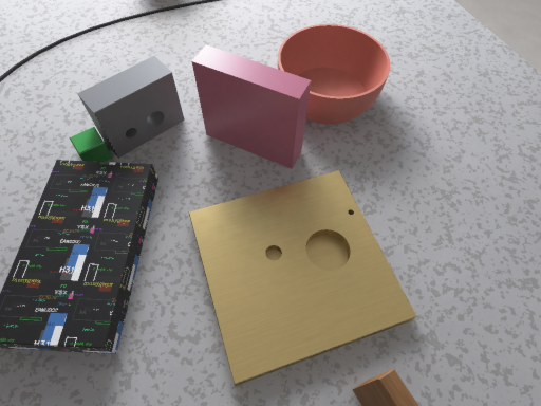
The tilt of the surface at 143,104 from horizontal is 90 degrees.
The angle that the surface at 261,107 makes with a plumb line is 0 degrees.
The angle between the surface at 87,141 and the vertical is 90 degrees.
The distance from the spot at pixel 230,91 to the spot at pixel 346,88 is 165 mm.
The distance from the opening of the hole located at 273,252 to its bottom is 8 mm.
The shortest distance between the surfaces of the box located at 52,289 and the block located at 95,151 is 7 mm.
